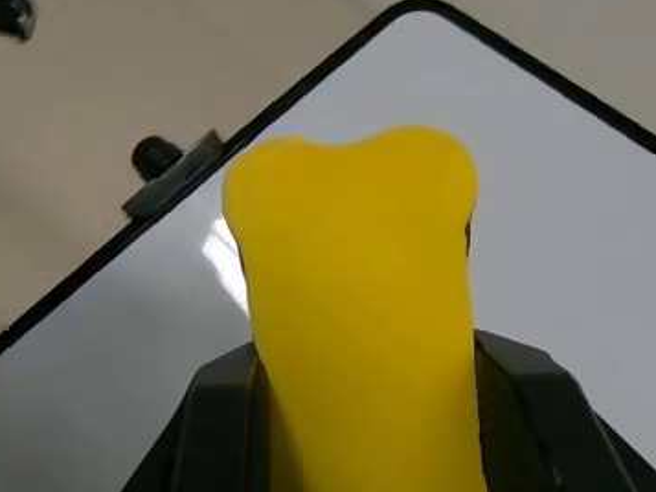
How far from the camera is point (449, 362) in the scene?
3.45 inches

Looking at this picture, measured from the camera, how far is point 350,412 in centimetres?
8.5

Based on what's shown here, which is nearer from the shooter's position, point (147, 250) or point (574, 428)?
point (574, 428)

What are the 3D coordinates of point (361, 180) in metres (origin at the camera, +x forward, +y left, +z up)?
(0.099, -0.004, 0.009)

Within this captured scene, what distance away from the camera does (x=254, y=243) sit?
9.5 centimetres

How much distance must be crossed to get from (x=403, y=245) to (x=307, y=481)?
0.105 ft

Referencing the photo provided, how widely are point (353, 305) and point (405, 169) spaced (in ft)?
0.07

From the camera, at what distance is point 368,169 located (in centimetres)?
10.0

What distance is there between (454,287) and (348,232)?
0.01m

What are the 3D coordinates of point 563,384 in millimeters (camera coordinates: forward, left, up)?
(78, -25, -15)

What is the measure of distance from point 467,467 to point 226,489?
0.106ft

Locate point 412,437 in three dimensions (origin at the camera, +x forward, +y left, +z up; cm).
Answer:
(8.4, -1.0, -2.3)

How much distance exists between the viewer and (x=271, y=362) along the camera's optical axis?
0.09 meters

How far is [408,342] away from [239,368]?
0.02 m

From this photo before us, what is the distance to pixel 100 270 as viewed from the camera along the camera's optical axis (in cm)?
17.1

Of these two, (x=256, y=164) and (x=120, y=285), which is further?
(x=120, y=285)

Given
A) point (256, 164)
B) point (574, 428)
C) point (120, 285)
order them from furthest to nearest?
point (120, 285), point (256, 164), point (574, 428)

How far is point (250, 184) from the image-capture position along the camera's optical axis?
0.10m

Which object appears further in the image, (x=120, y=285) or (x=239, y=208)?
(x=120, y=285)

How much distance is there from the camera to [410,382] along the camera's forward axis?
0.283 ft

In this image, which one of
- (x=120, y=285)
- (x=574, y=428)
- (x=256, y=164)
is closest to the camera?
(x=574, y=428)

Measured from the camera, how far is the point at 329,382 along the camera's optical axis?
8.7cm
